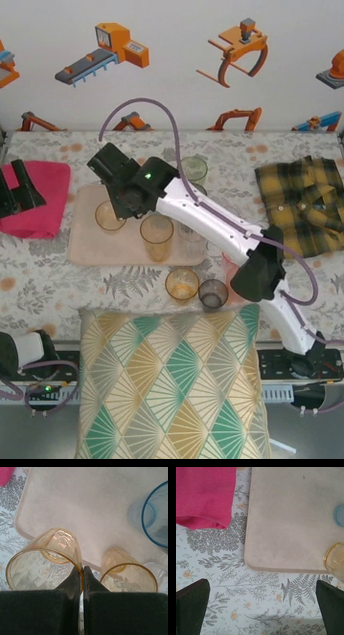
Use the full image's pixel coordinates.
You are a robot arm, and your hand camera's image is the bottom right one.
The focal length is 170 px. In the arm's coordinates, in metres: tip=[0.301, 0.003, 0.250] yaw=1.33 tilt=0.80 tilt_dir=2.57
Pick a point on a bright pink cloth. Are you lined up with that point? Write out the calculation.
Bright pink cloth: pixel (178, 485)
Spot straight below the gripper: (228, 557)
Error right in the image ≈ -0.084 m
Error up in the image ≈ 0.127 m
Image right, in the arm's axes = (cos(yaw), sin(yaw)) = (cos(1.33), sin(1.33)) = (0.238, 0.971)
Image up, in the arm's axes = (-sin(yaw), cos(yaw)) = (-0.971, 0.238)
Move = error right × image right + error up × image up = -0.084 × (0.238, 0.971) + 0.127 × (-0.971, 0.238) = (-0.143, -0.051) m
Goal = tip + move = (0.301, 0.003) + (-0.143, -0.051) = (0.158, -0.048) m
Distance to move = √((-0.143)² + (-0.051)²) = 0.152 m
Lined up (within 0.02 m)? 0.152 ≥ 0.02, so no
